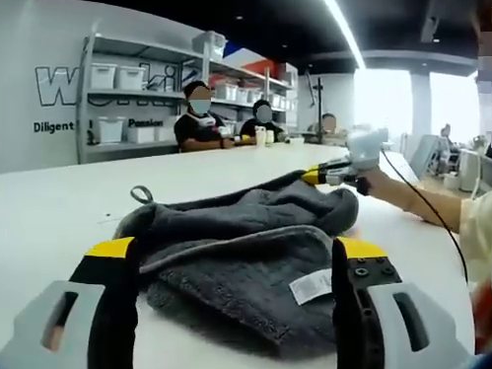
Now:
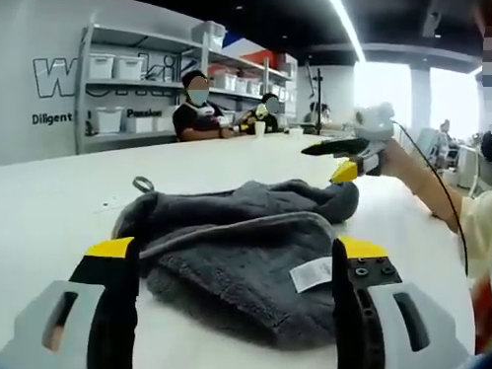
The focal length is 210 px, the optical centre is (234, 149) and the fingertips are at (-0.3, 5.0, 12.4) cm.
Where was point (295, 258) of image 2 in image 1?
[294, 272]
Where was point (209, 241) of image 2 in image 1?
[209, 256]
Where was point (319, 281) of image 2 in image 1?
[318, 293]
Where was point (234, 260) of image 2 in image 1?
[234, 275]
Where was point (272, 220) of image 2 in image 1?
[271, 234]
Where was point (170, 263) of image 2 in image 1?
[169, 278]
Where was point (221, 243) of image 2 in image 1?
[220, 258]
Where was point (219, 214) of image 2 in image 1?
[218, 229]
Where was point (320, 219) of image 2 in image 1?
[318, 232]
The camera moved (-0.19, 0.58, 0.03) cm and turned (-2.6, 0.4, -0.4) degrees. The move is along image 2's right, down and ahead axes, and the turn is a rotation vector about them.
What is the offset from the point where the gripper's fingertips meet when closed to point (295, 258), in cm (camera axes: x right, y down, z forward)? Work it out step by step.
Same point in image 1: (294, 272)
Lens distortion: too large to triangulate
Estimated depth ≈ 17.4 cm
Right of the camera ≈ 5.8 cm
Down from the camera ≈ 10.4 cm
From the fingertips = (right, down, depth) − fingertips = (5.8, 10.4, 17.4) − (-0.3, 5.0, 12.4) = (6.1, 5.4, 5.0) cm
If I closed now, would that point be between the fingertips? no
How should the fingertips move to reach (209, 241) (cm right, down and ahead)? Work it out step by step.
Same point in image 1: (209, 256)
Lens distortion: too large to triangulate
Estimated depth ≈ 17.7 cm
Right of the camera ≈ -2.2 cm
Down from the camera ≈ 8.3 cm
From the fingertips = (right, down, depth) − fingertips = (-2.2, 8.3, 17.7) − (-0.3, 5.0, 12.4) = (-1.9, 3.3, 5.3) cm
If I closed now, would that point be between the fingertips? no
